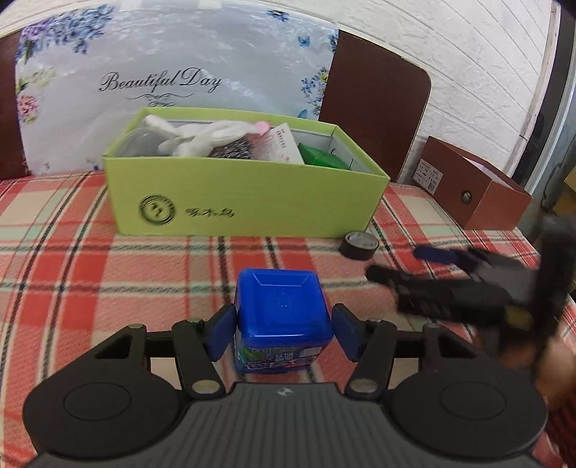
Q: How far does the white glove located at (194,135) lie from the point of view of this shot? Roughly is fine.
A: Its depth is about 24 cm.
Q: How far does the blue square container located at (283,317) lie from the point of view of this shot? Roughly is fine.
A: Its depth is about 14 cm.
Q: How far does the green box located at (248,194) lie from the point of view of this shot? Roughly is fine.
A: Its depth is about 24 cm.
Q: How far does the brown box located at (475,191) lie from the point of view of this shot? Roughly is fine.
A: Its depth is about 38 cm.
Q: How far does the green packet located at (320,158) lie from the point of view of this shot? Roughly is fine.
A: Its depth is about 31 cm.
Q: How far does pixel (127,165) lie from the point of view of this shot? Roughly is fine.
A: Its depth is about 19 cm.
